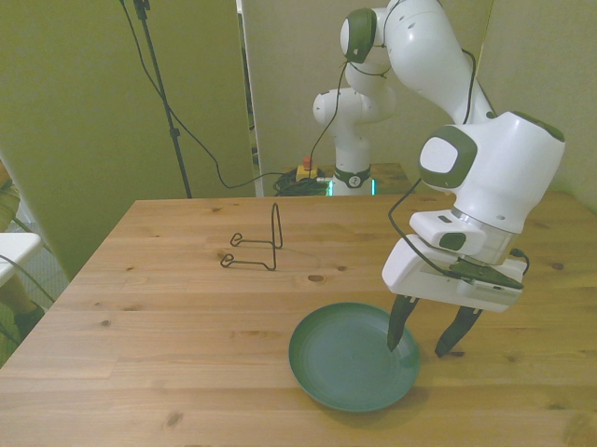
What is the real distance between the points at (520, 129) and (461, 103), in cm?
22.6
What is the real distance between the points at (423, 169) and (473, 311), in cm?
21.3
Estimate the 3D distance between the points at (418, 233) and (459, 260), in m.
0.067
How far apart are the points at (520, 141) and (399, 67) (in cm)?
28.1
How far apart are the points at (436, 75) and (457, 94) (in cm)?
5.0
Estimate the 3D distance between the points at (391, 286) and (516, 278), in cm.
17.8
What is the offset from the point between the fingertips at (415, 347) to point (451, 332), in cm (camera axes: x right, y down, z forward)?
5.1, -2.4, -0.7
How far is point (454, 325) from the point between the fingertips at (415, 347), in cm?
6.6
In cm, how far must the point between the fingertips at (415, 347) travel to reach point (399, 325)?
6.6
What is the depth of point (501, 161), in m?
0.420
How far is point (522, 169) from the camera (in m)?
0.409
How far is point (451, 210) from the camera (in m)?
0.477
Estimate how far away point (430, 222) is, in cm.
45.5
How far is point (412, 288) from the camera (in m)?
0.475
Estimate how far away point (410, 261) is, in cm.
45.1
